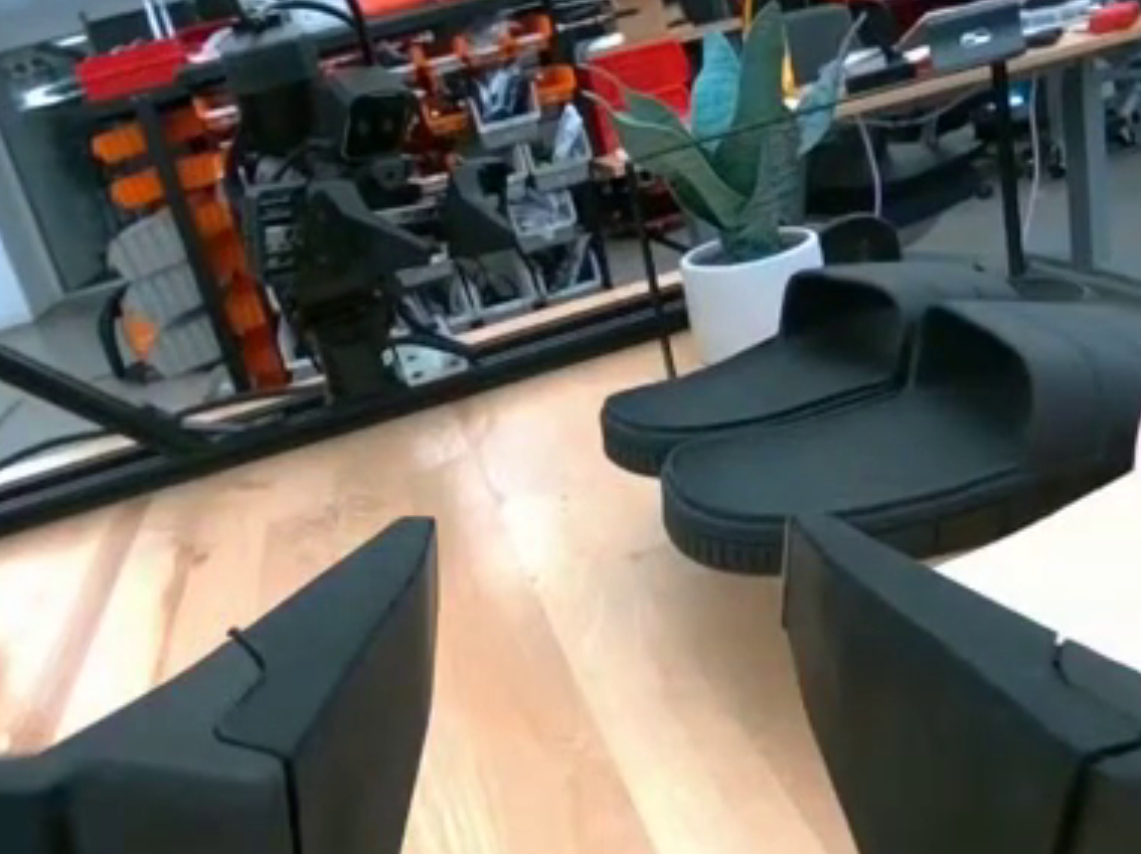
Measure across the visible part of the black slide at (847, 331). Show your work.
Physical size ≈ 19.8 cm
Opposite edges: (603, 417), (999, 279)
Size in the image = √((999 - 603)² + (417 - 279)²) = 419 px
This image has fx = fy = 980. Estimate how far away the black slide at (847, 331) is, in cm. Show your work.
Depth = focal length · physical size / size in the image = 980 · 19.8 / 419 = 46.3 cm
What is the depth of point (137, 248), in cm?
279.6
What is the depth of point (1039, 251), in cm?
318.0
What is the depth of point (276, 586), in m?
0.550
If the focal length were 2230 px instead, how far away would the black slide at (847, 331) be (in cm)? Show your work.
Depth = focal length · physical size / size in the image = 2230 · 19.8 / 419 = 105.4 cm
